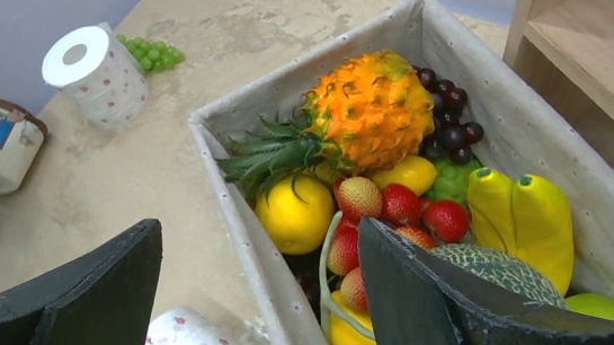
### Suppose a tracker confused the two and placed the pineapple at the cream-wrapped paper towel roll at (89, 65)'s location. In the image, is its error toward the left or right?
left

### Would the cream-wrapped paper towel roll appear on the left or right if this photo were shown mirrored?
right

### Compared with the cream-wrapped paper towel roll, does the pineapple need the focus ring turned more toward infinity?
no

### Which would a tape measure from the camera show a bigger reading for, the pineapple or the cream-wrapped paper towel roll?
the cream-wrapped paper towel roll

